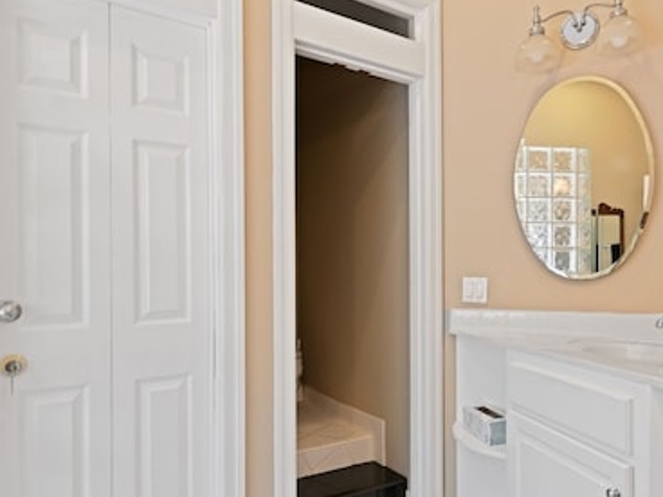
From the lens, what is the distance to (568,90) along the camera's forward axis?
80.6 inches

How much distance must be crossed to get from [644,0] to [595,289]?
3.70 feet

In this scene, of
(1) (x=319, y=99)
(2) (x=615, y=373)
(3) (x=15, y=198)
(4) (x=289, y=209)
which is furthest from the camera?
(1) (x=319, y=99)

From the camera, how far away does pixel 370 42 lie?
7.11 ft

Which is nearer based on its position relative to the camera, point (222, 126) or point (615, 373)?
point (615, 373)

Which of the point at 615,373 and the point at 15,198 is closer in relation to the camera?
the point at 615,373

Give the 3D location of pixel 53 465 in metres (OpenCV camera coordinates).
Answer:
(-0.79, 0.64, 1.68)

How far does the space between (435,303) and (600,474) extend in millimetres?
1033

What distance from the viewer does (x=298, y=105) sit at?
3.70 meters

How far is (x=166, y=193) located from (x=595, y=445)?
1519 mm

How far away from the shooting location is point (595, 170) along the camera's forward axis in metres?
2.00

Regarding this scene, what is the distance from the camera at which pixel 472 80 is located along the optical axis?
2.26 meters

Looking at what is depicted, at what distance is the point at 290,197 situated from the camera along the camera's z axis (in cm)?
199

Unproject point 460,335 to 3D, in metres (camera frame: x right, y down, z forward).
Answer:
(0.55, 0.37, 2.18)

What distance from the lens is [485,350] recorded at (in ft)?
7.12

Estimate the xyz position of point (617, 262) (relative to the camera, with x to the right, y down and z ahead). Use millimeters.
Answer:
(1118, 51, 1932)

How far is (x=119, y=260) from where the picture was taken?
5.86 feet

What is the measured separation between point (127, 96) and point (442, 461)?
1.82 meters

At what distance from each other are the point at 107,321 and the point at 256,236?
0.52 meters

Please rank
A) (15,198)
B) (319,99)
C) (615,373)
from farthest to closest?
(319,99) → (15,198) → (615,373)

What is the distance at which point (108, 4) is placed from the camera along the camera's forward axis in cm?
180

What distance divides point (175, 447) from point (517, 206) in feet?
5.12

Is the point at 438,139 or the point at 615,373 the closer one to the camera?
the point at 615,373
